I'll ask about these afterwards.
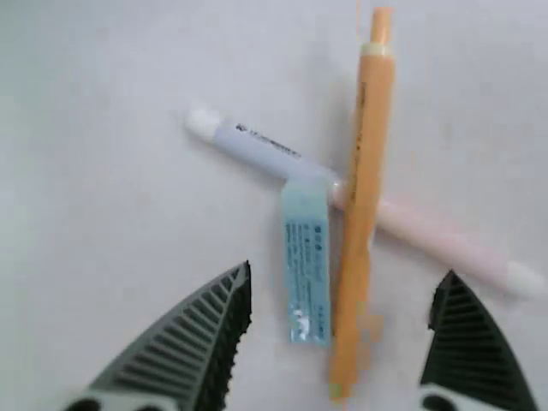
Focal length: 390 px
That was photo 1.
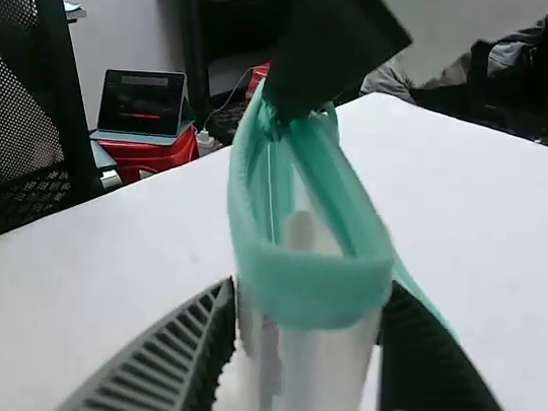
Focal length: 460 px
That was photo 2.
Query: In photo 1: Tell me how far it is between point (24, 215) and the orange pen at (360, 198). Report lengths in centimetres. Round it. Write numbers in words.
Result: Sixteen centimetres.
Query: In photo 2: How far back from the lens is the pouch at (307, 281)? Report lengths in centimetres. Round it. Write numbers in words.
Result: Ten centimetres.
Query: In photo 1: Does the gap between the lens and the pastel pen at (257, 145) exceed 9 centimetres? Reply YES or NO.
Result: YES.
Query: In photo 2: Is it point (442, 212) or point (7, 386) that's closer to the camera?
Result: Point (7, 386).
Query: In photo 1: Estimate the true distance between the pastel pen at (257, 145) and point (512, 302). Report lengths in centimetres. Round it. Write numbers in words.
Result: Twelve centimetres.
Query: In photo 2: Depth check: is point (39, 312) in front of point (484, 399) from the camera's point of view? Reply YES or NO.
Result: NO.
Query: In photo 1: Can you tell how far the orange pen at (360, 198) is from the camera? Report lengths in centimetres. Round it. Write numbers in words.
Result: Fifteen centimetres.
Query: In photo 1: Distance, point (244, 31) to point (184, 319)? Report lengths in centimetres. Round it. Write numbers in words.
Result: Twelve centimetres.
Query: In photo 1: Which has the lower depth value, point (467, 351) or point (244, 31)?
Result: Point (467, 351).
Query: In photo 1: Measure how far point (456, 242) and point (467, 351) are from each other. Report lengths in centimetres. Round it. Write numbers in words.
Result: Seven centimetres.
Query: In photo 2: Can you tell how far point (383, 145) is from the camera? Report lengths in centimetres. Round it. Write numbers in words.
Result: Fifty-five centimetres.
